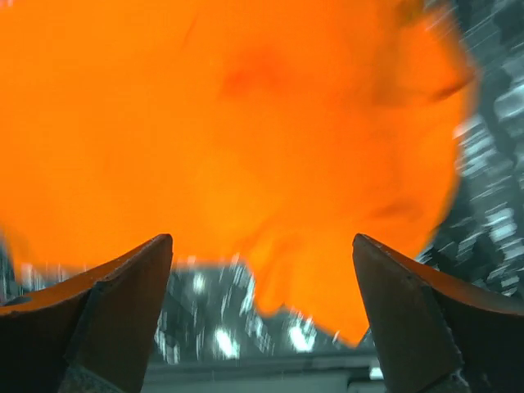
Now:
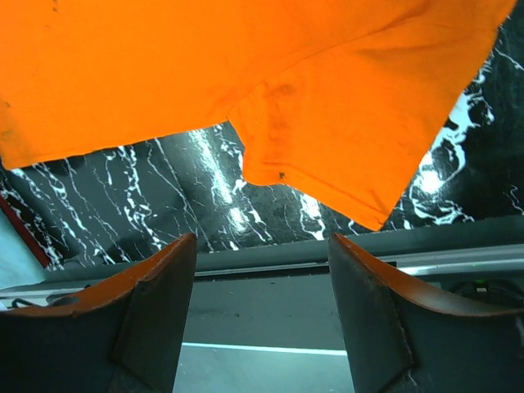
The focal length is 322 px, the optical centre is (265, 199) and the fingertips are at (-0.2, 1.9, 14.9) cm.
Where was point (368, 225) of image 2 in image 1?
[351, 336]
